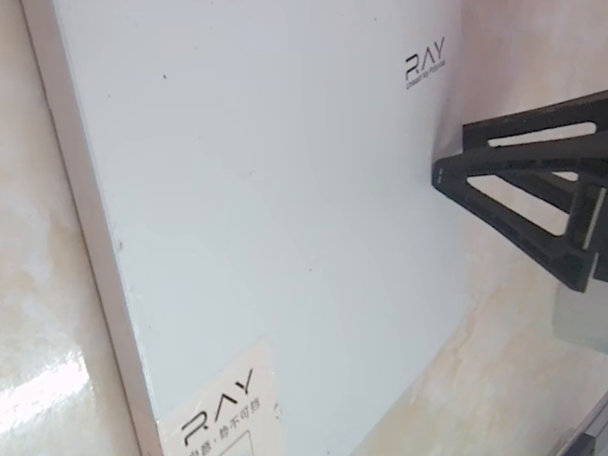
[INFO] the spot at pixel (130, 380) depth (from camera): 20.3 cm
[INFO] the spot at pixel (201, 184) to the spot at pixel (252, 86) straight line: 3.8 cm
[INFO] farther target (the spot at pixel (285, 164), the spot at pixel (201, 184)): The spot at pixel (285, 164)
